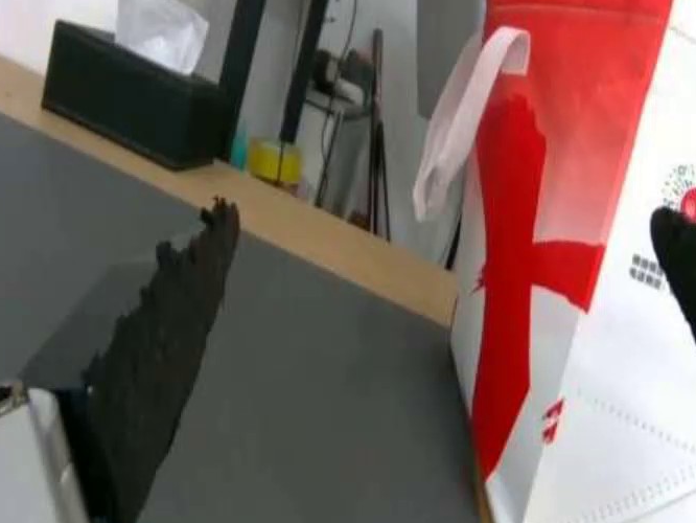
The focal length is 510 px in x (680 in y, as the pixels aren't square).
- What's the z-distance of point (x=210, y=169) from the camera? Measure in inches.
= 33.8
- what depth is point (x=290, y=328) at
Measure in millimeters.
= 478
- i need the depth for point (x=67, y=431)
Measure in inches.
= 3.2
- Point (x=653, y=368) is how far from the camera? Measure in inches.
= 11.4
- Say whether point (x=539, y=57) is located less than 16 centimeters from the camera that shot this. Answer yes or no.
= No
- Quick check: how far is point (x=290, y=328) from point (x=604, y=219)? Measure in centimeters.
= 28.9
